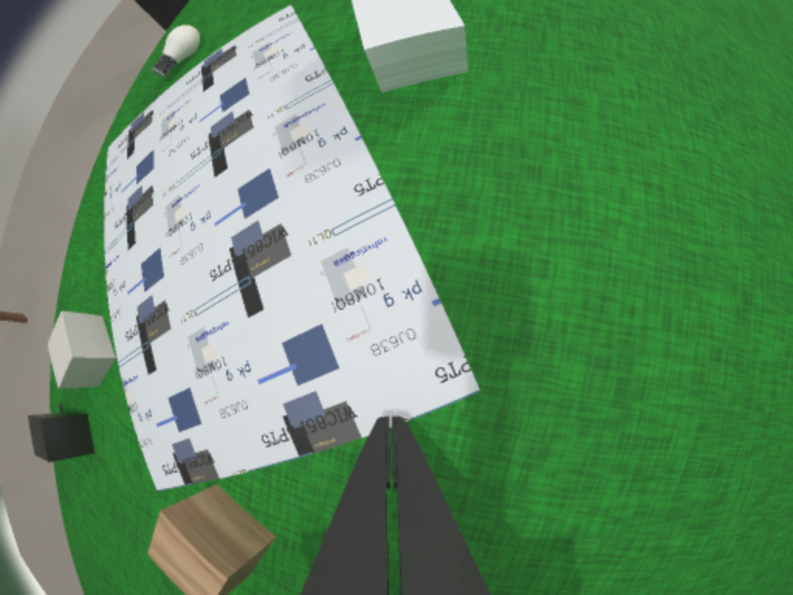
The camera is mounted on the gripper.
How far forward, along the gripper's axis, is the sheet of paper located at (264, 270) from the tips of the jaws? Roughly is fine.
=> About 6 centimeters.
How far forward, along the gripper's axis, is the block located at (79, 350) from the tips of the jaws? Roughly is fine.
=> About 3 centimeters.
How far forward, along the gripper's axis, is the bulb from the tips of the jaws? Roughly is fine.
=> About 19 centimeters.
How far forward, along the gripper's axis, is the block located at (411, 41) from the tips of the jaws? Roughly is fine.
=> About 9 centimeters.
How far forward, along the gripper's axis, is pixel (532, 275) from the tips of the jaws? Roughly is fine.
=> About 3 centimeters.
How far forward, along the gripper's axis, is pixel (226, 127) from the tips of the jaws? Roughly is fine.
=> About 13 centimeters.
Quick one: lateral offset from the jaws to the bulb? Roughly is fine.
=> Left: 17 centimeters.
